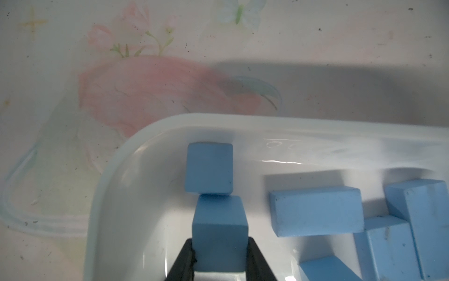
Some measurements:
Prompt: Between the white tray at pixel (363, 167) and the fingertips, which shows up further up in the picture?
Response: In the picture, the white tray at pixel (363, 167) appears further up.

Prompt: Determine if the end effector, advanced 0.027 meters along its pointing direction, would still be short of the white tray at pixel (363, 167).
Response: Yes.

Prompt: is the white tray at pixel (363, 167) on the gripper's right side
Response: Yes.

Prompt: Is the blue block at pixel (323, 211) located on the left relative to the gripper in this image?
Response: No.

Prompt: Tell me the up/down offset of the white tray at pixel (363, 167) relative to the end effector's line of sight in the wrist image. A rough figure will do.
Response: Estimate: 0.02 meters up.

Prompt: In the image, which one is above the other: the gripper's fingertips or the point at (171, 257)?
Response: The gripper's fingertips appear above the point at (171, 257) in the image.

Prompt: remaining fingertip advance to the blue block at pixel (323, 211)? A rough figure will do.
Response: Looks like 0.02 meters.

